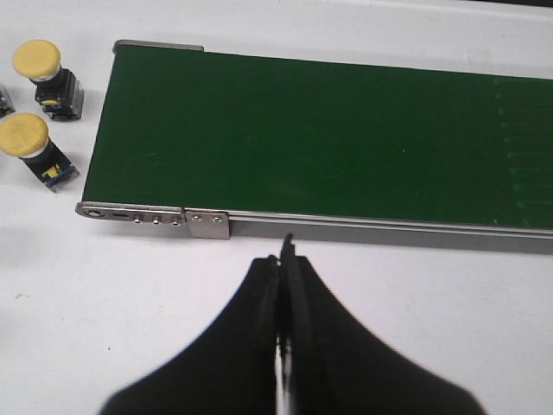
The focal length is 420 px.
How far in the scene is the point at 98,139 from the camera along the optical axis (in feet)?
1.127

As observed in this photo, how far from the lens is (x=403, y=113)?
1.223 feet

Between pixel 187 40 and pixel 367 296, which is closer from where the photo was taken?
pixel 367 296

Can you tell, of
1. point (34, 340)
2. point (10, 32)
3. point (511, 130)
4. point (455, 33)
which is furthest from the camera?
point (455, 33)

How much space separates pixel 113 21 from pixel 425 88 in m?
0.341

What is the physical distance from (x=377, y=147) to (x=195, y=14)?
10.82 inches

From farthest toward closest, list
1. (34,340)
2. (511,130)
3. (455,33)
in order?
(455,33), (511,130), (34,340)

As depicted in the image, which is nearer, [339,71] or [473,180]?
[473,180]

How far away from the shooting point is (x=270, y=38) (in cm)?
48.3

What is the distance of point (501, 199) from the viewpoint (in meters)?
0.347

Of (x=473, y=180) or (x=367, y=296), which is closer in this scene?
(x=473, y=180)

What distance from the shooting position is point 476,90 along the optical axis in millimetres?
388

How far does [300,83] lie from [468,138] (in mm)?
154

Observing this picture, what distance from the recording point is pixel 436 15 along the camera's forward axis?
518 mm

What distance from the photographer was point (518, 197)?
349mm

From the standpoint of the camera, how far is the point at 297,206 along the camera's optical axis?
1.087 ft

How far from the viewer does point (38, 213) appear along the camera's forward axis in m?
0.385

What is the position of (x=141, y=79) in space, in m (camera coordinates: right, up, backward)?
(-0.117, 0.094, -0.367)

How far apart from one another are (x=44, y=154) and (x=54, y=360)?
0.165 meters

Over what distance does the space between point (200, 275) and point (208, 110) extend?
144 mm

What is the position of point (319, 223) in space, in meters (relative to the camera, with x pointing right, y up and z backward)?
(0.033, -0.028, -0.337)

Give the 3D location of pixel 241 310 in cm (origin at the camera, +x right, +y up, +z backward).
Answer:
(-0.7, -2.3, -8.1)

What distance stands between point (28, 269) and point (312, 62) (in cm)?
30.6
